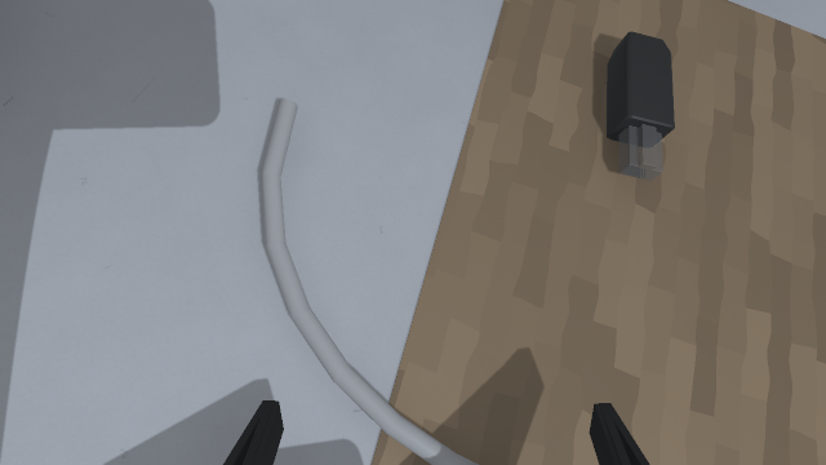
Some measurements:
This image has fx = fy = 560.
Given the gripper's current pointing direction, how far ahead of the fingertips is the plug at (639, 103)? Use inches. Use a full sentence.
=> The fingertips would draw level with the plug at (639, 103) after a forward move of 3.3 in.
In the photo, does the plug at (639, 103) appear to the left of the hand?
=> no
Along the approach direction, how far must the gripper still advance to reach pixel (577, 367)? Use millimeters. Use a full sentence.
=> Measured along the approach axis, the fingertips are short of pixel (577, 367) by 28 mm.
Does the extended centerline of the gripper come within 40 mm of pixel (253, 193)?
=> no
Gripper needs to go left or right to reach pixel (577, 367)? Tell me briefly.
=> Relative to the gripper, pixel (577, 367) is on the right.
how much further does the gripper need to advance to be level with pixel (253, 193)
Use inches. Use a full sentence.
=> The along-axis distance from the fingertips to pixel (253, 193) works out to 1.9 in.
